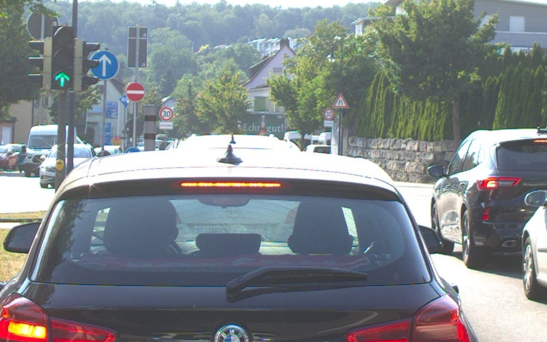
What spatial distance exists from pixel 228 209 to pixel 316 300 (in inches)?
16.2

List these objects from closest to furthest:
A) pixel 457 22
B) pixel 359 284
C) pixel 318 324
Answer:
1. pixel 318 324
2. pixel 359 284
3. pixel 457 22

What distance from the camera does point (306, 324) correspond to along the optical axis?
15.9 feet

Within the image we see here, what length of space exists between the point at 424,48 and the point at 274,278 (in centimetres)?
5649

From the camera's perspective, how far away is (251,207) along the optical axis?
17.3ft

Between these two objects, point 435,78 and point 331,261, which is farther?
point 435,78

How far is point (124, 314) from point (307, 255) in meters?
0.89

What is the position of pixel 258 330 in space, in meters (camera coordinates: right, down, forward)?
(-0.05, 0.47, 4.85)

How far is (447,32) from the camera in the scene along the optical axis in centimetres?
6154

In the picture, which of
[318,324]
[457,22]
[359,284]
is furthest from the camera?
[457,22]

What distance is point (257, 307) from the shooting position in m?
4.91

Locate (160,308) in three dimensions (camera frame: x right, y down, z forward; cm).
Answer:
(-34, 41, 487)

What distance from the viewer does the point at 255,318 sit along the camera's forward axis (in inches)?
193

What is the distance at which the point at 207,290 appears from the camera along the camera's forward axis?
16.6 feet

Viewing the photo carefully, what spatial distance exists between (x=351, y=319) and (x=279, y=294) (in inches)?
9.2

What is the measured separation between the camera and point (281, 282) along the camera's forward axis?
16.1ft

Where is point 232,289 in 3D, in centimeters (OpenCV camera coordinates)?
(-13, 36, 497)

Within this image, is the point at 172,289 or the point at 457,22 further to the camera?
the point at 457,22

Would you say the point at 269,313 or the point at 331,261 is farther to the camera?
the point at 331,261

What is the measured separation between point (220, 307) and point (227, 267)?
0.48 m

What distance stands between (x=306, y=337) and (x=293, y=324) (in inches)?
2.3

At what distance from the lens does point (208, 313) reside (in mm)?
4910

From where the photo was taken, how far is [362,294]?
5061mm
